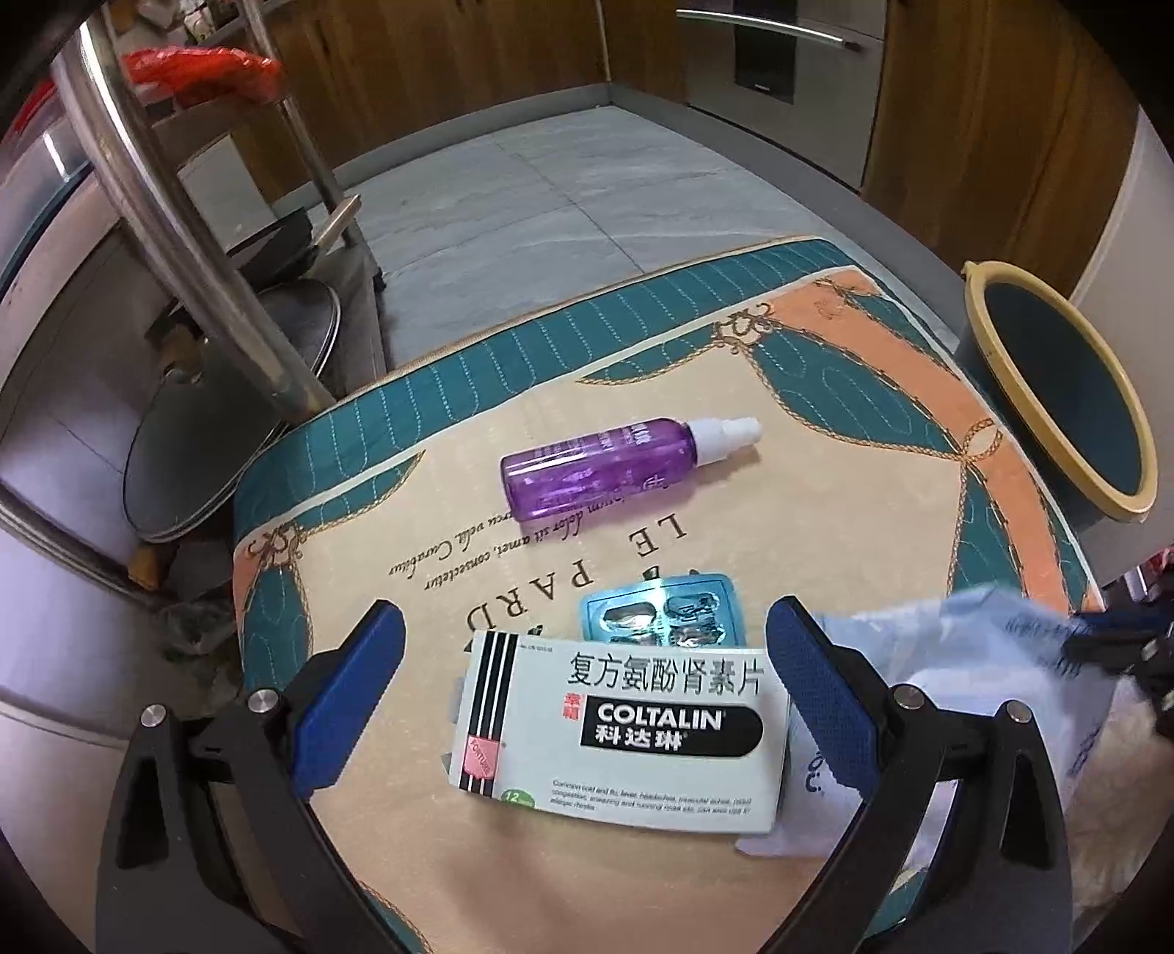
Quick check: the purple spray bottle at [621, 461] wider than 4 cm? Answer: no
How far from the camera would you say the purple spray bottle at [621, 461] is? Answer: 19.9 cm
